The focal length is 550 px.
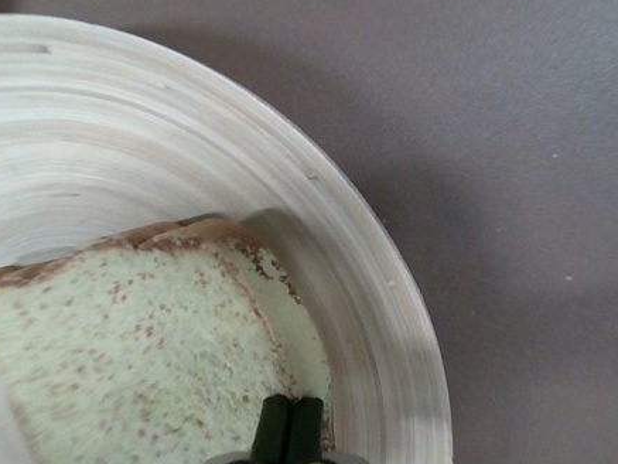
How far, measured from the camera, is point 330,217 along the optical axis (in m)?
0.175

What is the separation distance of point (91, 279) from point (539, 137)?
0.165m

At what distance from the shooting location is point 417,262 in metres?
0.213

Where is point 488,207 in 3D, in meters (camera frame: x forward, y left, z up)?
(0.204, -0.068, 0.009)

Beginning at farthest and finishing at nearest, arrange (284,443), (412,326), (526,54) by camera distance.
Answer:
(526,54)
(412,326)
(284,443)

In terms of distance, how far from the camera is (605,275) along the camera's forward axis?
199 mm

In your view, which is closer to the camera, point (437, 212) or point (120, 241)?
point (120, 241)

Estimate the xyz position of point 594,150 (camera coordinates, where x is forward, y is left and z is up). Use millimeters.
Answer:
(194, -104, 30)

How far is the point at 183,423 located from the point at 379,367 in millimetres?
68

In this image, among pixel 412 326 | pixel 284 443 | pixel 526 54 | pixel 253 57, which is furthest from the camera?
pixel 253 57

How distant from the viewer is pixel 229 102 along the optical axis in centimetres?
17.4

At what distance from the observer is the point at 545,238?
0.202m

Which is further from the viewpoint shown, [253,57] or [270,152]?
[253,57]

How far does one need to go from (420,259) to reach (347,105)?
0.217 feet

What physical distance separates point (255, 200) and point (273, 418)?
73 mm

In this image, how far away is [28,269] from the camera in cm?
19.2

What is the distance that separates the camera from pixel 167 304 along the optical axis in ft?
0.576

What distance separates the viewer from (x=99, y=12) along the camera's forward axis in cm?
22.4

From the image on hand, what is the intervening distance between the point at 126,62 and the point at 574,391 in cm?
20.2

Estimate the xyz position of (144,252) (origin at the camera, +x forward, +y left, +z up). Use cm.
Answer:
(17.6, 5.2, -0.7)

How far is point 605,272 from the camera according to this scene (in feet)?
0.653

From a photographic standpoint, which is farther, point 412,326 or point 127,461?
point 127,461
